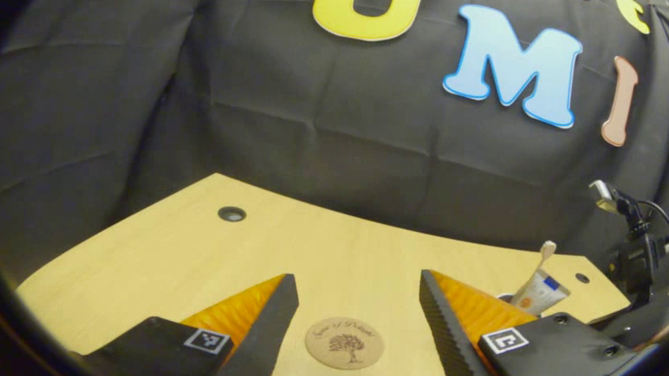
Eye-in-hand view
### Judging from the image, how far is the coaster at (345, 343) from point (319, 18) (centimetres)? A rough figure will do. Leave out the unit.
92

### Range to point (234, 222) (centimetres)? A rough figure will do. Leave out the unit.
52

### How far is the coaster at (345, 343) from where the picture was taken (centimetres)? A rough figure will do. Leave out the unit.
29

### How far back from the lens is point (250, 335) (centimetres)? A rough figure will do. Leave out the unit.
8

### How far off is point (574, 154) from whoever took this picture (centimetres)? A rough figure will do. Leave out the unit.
56

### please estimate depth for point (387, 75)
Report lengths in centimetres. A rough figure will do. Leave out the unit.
67

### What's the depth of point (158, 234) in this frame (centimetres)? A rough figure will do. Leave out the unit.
39

